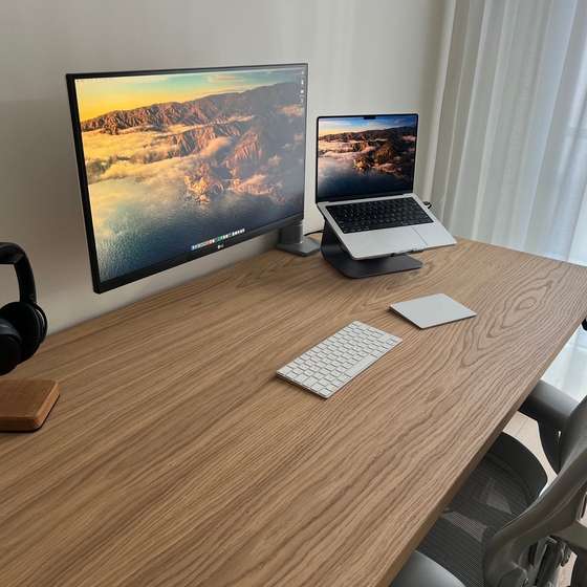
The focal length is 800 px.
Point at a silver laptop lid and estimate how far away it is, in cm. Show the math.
Pixel: (365, 156)
Endpoints: (317, 171), (415, 142)
Apparent size = √((415 − 317)² + (171 − 142)²) = 102 px
True size ≈ 24.8 cm
Distance = focal length × true size ÷ apparent size = 800 × 24.8 ÷ 102 = 194.5 cm
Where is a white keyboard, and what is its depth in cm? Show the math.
Pixel: (338, 359)
Endpoints: (286, 381), (396, 337)
Apparent size = √((396 − 286)² + (381 − 337)²) = 118 px
True size ≈ 22.8 cm
Distance = focal length × true size ÷ apparent size = 800 × 22.8 ÷ 118 = 154.6 cm
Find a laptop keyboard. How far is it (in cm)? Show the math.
Pixel: (378, 215)
Endpoints: (330, 215), (426, 213)
Apparent size = √((426 − 330)² + (215 − 213)²) = 96 px
True size ≈ 23.2 cm
Distance = focal length × true size ÷ apparent size = 800 × 23.2 ÷ 96 = 193.3 cm
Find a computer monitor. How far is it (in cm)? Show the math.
Pixel: (186, 162)
Endpoints: (83, 209), (305, 108)
Apparent size = √((305 − 83)² + (209 − 108)²) = 244 px
True size ≈ 48.1 cm
Distance = focal length × true size ÷ apparent size = 800 × 48.1 ÷ 244 = 157.7 cm
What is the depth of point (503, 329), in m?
1.645
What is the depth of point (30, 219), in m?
1.529
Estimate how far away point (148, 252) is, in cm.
155.4
